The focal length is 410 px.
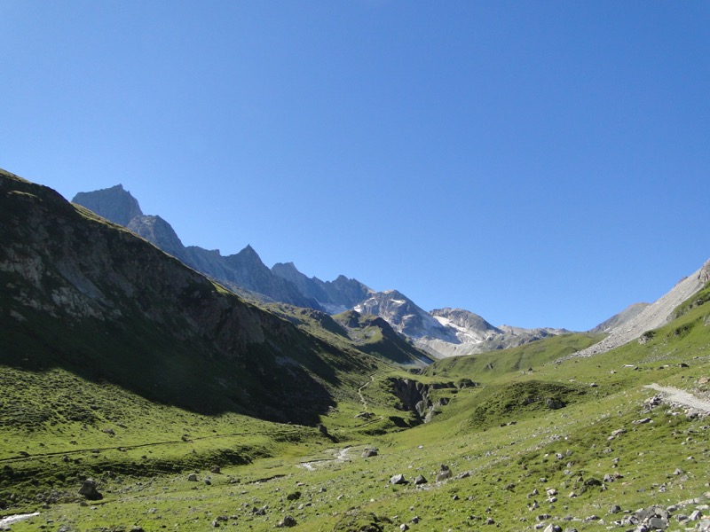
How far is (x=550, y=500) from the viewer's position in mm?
24875

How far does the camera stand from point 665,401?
36.6 m

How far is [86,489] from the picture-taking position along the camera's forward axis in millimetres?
58281

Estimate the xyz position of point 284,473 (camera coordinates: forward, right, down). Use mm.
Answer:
(73500, -12544, 37001)

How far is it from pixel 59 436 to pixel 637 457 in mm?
88633

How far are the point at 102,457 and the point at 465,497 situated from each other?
6704 cm

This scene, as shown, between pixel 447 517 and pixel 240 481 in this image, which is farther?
pixel 240 481

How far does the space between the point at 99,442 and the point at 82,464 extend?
462 inches

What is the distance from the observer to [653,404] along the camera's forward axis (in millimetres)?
36625

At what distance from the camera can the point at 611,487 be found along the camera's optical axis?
957 inches

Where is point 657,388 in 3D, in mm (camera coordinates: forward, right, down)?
(47625, 34813, 14160)

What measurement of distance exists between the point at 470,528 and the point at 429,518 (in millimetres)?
4280

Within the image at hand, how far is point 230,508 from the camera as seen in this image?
146 feet

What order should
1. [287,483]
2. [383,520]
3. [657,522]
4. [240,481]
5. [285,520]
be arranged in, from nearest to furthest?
[657,522], [383,520], [285,520], [287,483], [240,481]

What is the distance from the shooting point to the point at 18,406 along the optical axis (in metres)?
79.0

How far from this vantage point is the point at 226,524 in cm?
3841

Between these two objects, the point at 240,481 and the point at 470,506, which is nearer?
the point at 470,506

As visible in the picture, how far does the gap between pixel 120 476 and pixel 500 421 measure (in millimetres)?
65492

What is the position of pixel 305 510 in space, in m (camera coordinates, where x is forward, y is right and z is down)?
(38.31, -4.56, 22.66)

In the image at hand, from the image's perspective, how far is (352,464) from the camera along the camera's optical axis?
68688 millimetres

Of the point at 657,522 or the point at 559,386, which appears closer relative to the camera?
the point at 657,522

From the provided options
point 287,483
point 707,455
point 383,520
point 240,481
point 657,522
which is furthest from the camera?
point 240,481

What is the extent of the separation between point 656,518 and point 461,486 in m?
18.1
